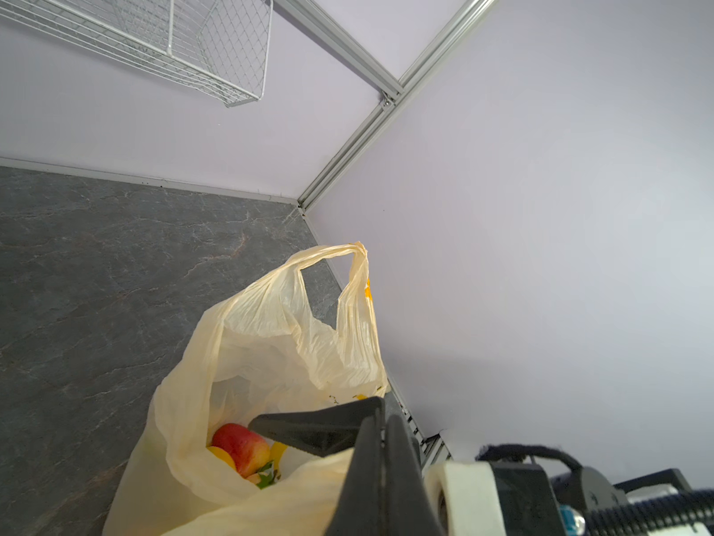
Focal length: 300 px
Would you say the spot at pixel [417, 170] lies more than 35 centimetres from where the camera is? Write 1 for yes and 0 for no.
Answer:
1
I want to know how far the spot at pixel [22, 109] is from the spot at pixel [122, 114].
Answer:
10.5 centimetres
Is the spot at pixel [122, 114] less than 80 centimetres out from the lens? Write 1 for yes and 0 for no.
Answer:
1
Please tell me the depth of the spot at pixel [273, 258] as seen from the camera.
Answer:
70.4 centimetres
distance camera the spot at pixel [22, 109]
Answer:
42.3 centimetres
